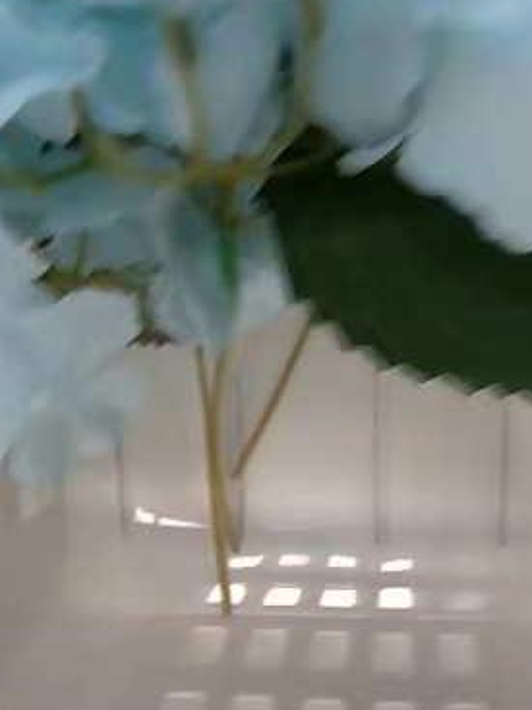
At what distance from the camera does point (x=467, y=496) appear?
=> Around 308 mm.
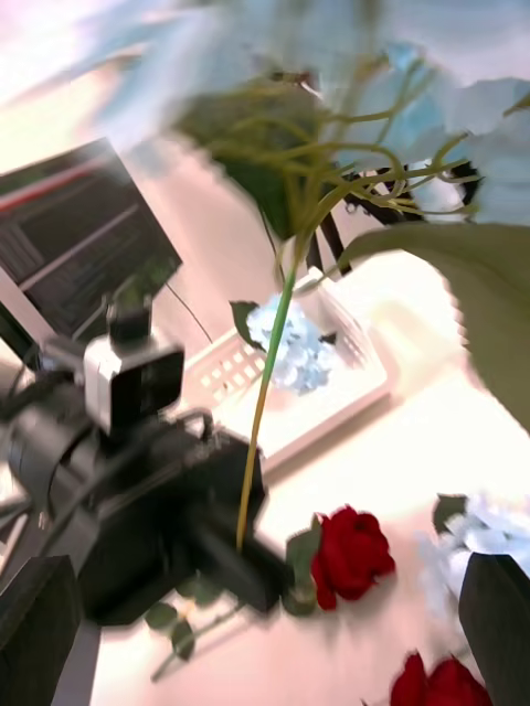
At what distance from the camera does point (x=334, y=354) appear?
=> Around 725 mm.
